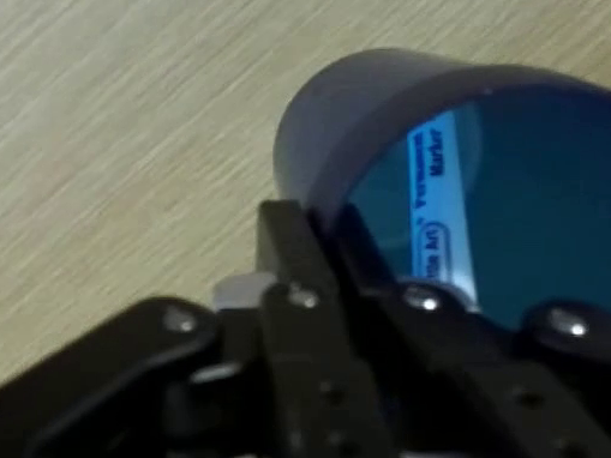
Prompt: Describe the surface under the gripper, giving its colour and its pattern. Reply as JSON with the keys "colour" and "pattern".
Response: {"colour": "light beige", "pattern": "wood grain"}

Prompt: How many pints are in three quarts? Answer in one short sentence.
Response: There are six pints in three quarts.

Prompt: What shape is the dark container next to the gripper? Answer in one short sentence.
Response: It is round, like a cylinder with an open end.

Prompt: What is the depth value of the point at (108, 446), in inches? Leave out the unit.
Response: 4

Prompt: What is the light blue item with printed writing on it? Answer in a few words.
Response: A permanent marker

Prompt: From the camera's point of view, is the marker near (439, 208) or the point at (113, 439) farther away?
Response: marker near (439, 208)

